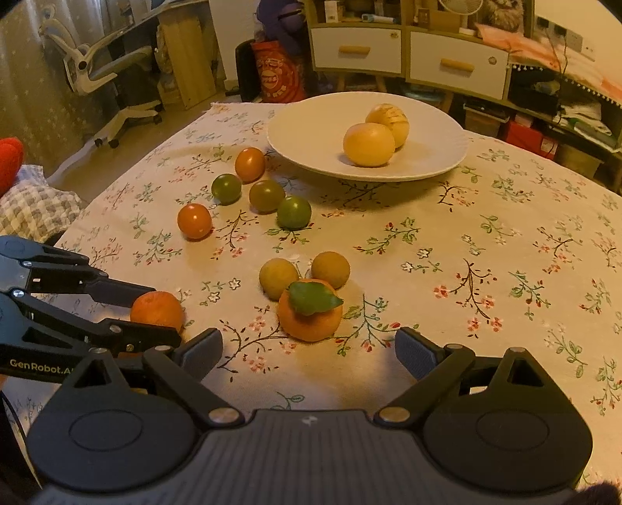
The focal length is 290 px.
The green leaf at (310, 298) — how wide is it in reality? I'd put it at 1.7 centimeters.
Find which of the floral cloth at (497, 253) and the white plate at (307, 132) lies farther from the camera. The white plate is further away.
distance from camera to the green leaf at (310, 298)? Its depth is about 14.7 centimeters.
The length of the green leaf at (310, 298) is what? Roughly 2.7 centimeters at its longest.
